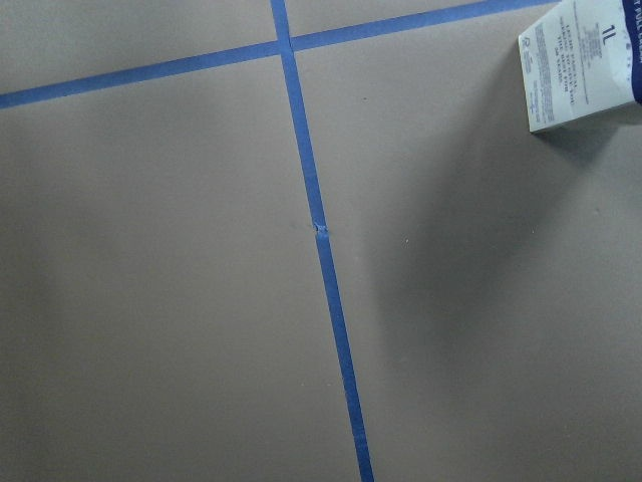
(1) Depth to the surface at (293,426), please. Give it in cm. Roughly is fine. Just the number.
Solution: 36
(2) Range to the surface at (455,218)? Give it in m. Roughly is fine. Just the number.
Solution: 0.35
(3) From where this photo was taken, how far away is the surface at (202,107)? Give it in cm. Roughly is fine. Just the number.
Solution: 34
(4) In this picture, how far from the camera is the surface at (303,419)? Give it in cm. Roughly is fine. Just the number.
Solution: 36
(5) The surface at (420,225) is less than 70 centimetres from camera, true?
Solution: Yes
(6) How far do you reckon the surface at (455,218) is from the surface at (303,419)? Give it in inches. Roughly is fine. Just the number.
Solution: 8
